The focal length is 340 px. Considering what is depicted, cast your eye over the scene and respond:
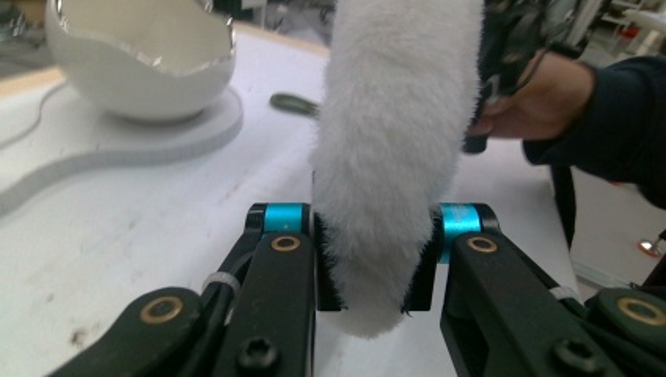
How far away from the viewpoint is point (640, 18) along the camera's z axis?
1465mm

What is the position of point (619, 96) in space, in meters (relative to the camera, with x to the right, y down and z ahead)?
(0.206, -0.065, 0.241)

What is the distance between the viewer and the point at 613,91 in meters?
0.241

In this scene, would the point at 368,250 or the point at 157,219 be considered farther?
the point at 157,219

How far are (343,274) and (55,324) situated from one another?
16.2 centimetres

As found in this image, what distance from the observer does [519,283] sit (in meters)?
0.063

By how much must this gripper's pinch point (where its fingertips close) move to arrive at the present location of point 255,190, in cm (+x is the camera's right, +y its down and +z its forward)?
(-7.1, -0.4, 15.6)

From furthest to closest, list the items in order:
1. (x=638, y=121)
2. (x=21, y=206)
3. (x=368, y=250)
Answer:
(x=638, y=121)
(x=21, y=206)
(x=368, y=250)

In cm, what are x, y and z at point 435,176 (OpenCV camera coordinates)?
(2.4, -0.2, 7.9)

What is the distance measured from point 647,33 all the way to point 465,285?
6.941ft

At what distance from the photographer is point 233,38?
0.299 meters

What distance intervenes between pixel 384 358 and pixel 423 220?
13.0 centimetres

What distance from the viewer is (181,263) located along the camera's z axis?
20.3cm

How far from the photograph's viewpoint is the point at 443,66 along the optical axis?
0.288 ft

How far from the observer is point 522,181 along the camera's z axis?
0.360 meters

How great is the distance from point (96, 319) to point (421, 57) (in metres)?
0.189

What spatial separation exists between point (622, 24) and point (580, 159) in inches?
77.03

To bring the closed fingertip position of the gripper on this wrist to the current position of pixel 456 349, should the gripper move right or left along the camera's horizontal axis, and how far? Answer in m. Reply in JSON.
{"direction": "right", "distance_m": 0.018}

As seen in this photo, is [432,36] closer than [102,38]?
Yes

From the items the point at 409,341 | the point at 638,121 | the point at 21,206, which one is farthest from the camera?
the point at 638,121

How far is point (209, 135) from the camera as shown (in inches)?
11.55

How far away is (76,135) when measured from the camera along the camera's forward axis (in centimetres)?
26.0

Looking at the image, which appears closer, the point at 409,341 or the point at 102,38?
the point at 409,341

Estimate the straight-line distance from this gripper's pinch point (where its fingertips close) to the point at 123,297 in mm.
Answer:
148

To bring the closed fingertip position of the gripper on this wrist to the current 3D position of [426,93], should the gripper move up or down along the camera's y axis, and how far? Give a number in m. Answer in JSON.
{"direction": "up", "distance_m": 0.028}

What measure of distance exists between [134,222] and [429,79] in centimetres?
21.1

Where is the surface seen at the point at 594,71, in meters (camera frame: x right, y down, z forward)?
(0.190, -0.084, 0.243)
